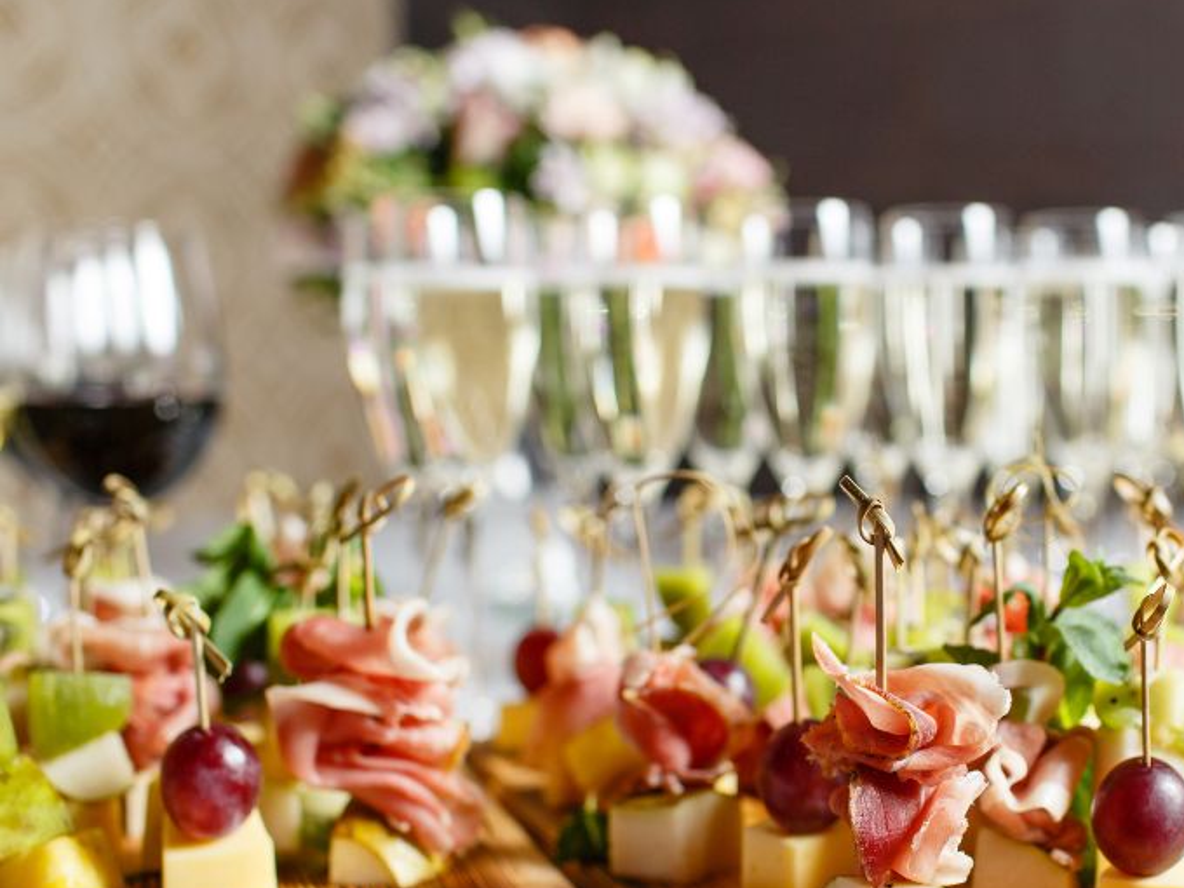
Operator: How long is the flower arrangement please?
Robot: Approx. 0.28 m.
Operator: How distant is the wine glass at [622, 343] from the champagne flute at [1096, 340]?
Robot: Approx. 0.24 m.
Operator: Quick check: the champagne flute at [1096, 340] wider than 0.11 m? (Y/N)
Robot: N.
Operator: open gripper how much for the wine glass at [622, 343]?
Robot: Approx. 0.07 m.
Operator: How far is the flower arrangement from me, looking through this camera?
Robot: Approx. 1.82 m.
